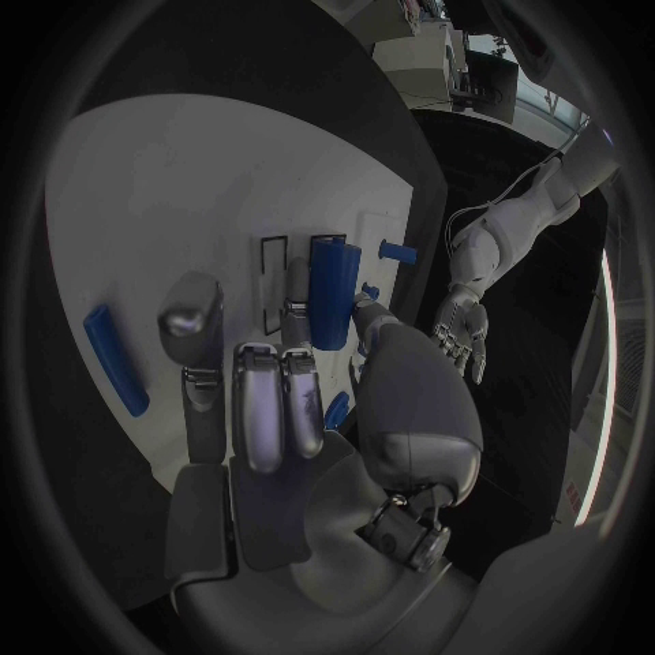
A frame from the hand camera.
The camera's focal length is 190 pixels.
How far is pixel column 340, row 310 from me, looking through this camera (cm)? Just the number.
13.0

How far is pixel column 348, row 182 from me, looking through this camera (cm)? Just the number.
14.7

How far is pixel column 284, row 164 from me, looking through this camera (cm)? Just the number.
10.1

